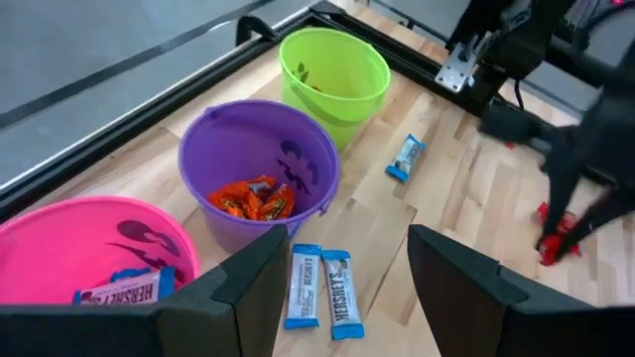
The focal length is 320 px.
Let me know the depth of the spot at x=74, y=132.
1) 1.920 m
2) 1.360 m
2
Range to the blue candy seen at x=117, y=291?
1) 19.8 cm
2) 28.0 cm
2
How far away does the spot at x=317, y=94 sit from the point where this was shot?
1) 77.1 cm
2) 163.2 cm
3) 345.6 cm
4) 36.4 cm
4
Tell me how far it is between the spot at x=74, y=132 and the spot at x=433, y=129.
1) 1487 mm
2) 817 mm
1
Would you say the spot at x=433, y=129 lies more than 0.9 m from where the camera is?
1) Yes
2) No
2
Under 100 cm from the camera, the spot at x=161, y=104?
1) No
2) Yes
2
